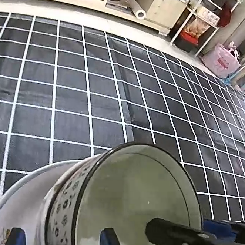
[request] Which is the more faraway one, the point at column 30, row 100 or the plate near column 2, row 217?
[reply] It's the point at column 30, row 100.
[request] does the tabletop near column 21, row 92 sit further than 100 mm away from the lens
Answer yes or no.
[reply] yes
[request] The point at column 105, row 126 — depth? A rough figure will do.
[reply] It's 31 cm away.
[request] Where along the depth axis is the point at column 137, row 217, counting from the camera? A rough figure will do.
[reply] The point at column 137, row 217 sits about 16 cm away.
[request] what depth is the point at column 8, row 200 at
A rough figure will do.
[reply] Looks like 15 cm.
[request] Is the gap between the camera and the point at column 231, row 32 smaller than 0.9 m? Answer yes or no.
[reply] no
